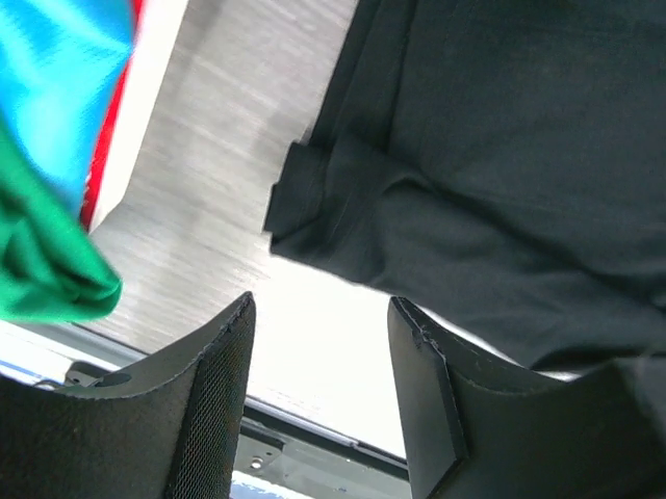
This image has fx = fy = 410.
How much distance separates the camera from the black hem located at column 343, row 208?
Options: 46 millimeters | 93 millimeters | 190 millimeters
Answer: 190 millimeters
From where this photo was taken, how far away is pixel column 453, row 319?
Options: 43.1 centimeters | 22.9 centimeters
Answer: 22.9 centimeters
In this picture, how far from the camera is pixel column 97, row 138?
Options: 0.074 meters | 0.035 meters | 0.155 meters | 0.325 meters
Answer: 0.155 meters
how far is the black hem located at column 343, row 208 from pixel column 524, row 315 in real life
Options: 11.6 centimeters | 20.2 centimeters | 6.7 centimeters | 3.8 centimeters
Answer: 11.6 centimeters
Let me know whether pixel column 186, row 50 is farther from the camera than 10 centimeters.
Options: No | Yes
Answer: Yes
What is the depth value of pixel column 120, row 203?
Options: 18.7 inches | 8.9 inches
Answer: 8.9 inches
